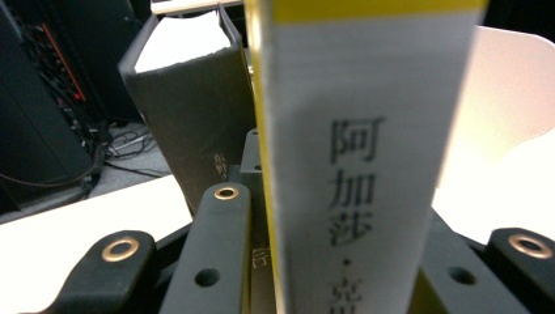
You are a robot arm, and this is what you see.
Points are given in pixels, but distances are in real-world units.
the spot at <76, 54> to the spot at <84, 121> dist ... 37.1 centimeters
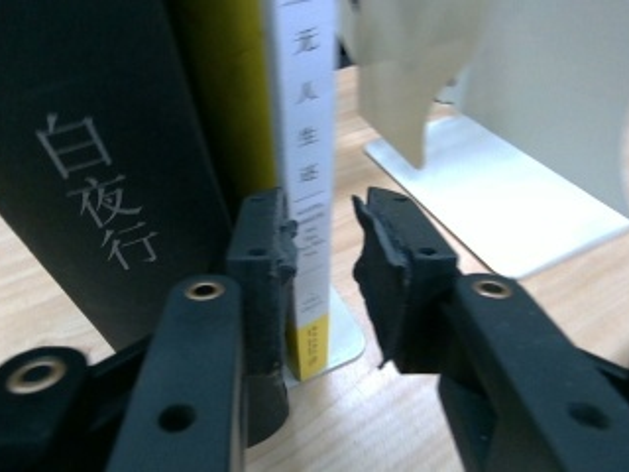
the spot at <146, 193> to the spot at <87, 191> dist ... 1.0 centimeters
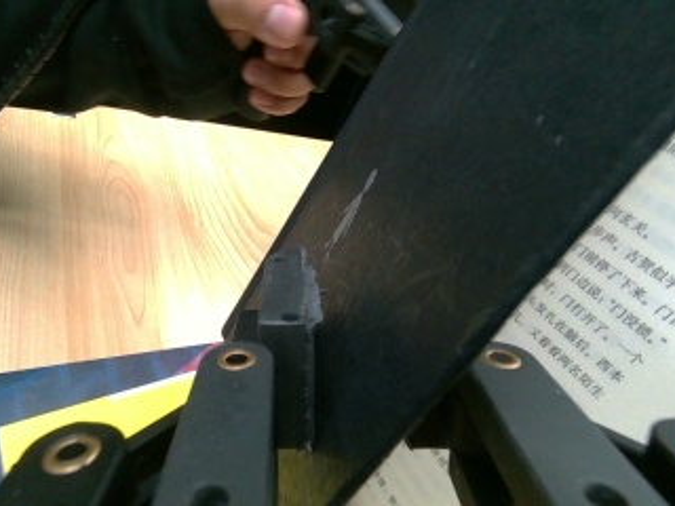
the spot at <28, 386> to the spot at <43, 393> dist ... 0.7 centimeters
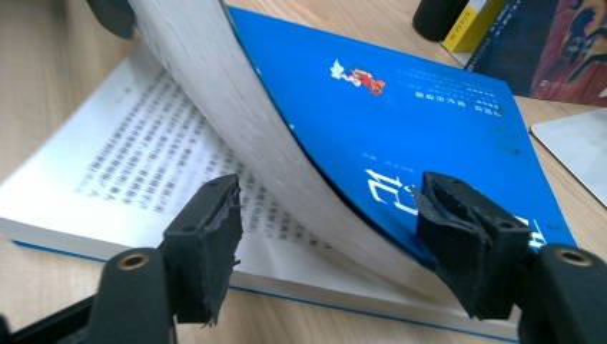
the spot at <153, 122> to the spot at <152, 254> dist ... 10.7 centimeters
